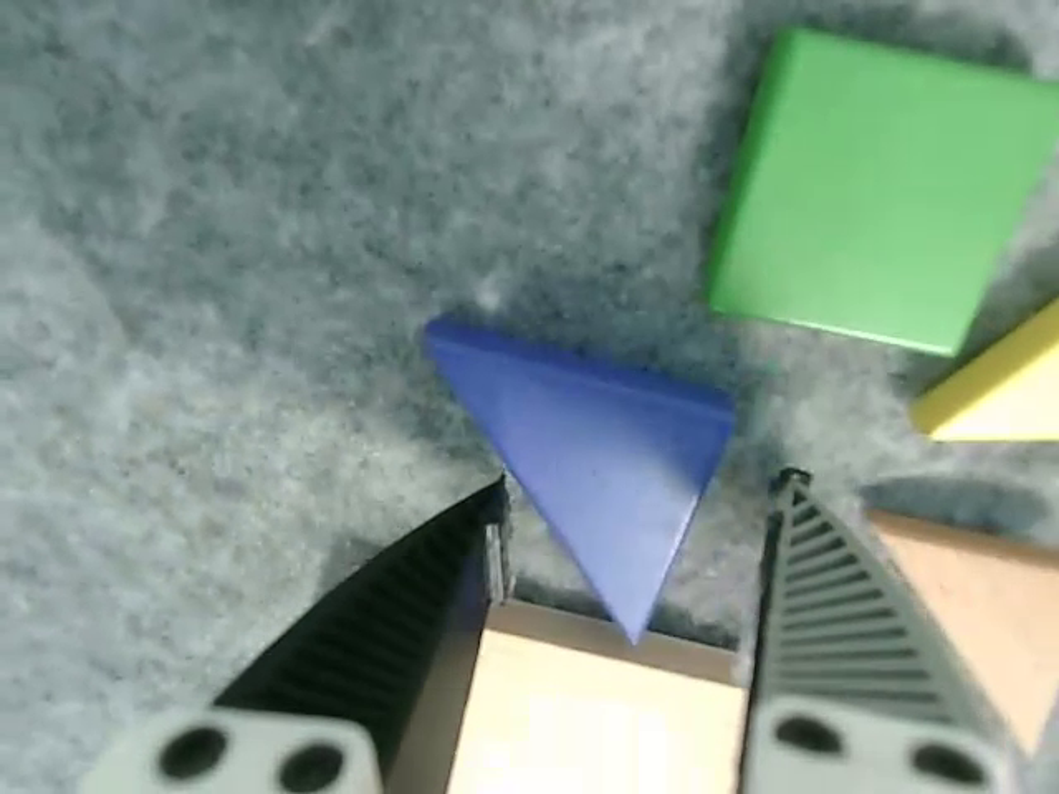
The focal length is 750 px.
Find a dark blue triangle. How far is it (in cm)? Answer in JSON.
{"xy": [579, 450], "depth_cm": 11.4}
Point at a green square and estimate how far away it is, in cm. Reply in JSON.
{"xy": [877, 191], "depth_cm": 9.4}
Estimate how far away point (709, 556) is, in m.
0.133
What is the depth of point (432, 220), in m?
0.110
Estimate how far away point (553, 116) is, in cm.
10.2
